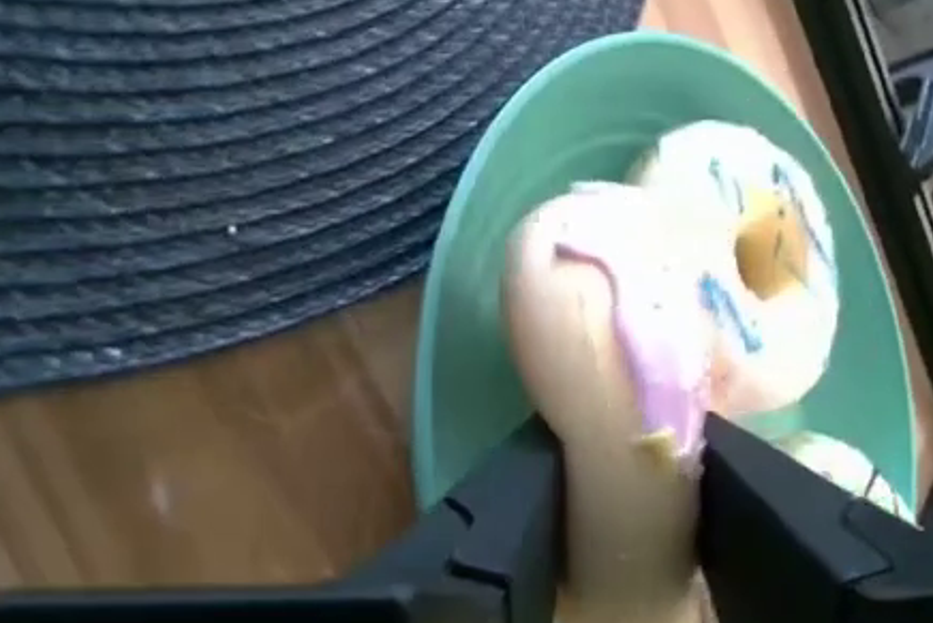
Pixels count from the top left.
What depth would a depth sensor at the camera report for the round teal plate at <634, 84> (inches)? 7.0 in.
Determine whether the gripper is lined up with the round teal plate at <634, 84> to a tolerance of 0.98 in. No.
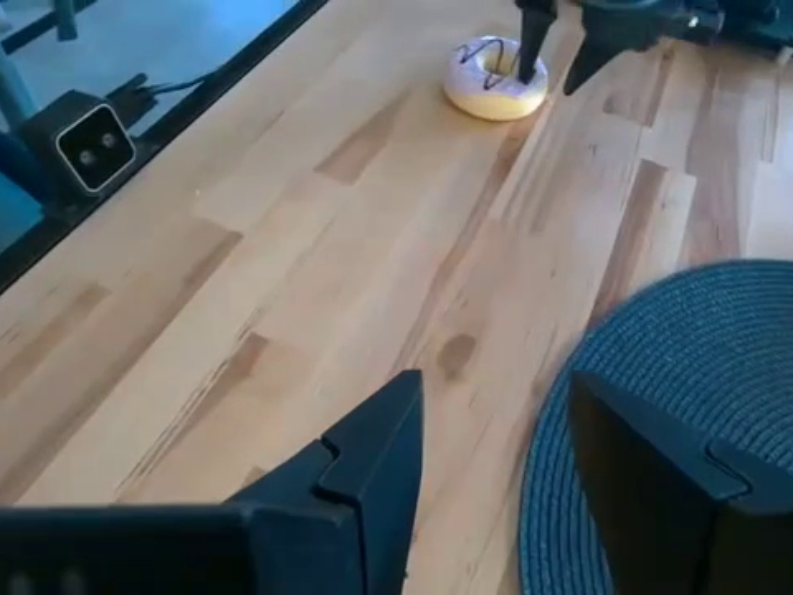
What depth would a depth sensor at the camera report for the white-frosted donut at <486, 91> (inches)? 16.1 in.
